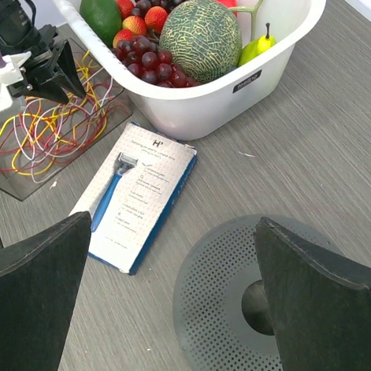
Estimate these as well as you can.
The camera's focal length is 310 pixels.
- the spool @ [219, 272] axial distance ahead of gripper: 6.0 cm
